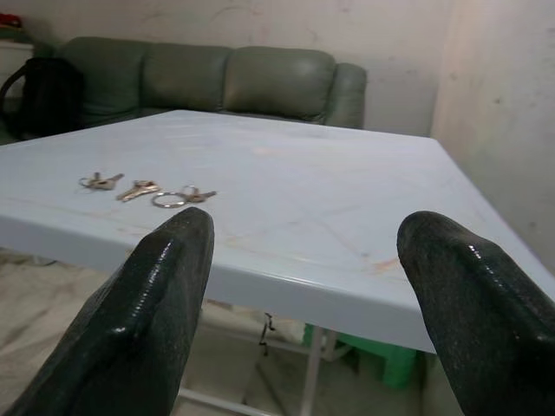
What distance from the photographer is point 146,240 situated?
0.074 m

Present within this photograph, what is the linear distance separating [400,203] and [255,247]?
23.1 centimetres

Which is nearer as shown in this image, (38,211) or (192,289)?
(192,289)

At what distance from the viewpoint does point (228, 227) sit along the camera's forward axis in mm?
359

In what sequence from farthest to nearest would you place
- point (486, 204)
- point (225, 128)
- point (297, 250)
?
point (225, 128), point (486, 204), point (297, 250)

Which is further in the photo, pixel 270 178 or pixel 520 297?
pixel 270 178

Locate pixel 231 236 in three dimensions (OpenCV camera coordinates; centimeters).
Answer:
(-4.4, 3.0, 34.5)

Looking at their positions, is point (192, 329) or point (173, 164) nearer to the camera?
point (192, 329)

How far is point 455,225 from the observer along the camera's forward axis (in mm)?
87

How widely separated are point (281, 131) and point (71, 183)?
507mm

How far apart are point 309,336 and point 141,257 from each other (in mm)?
1125

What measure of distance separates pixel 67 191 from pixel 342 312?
1.119 ft

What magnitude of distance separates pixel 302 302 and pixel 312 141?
1.784 feet

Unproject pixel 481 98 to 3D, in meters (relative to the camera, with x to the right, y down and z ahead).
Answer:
(0.607, -0.318, 1.046)

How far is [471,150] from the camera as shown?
3.483 ft

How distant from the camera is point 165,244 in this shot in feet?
0.238

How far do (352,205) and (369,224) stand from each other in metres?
0.055

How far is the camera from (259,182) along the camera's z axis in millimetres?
493

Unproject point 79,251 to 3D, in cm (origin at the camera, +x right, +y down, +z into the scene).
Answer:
(-18.0, 4.2, 32.1)

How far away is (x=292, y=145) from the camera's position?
2.426 ft

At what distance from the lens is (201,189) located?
0.447 metres

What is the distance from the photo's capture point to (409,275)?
0.098 metres

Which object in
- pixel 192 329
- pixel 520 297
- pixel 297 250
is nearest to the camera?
pixel 520 297
